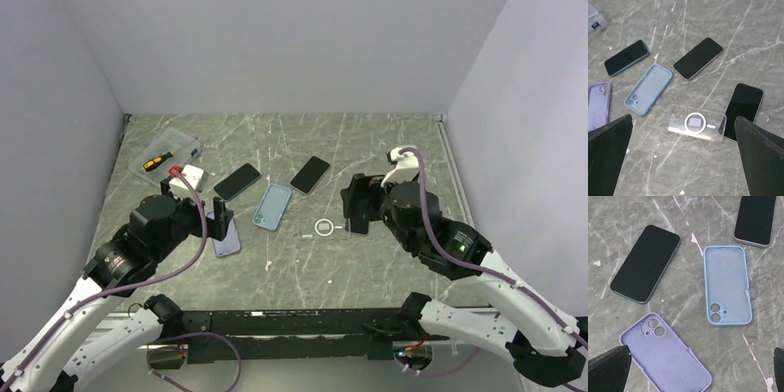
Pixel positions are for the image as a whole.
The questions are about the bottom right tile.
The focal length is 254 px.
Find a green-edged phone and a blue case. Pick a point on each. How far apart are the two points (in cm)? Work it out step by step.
Green-edged phone: pixel (646, 263), depth ≈ 44.2 cm
Blue case: pixel (728, 285), depth ≈ 44.4 cm
Gap in the image plane ≈ 14.9 cm
Depth gap = 44.4 - 44.2 = 0.2 cm
Distance = √(gap in the image plane² + depth gap²) = √(14.9² + 0.2²) = 14.9 cm
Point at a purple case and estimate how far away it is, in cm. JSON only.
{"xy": [665, 359], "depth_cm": 39.5}
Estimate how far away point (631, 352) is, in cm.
39.5
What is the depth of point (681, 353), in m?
0.399
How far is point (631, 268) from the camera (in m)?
0.436
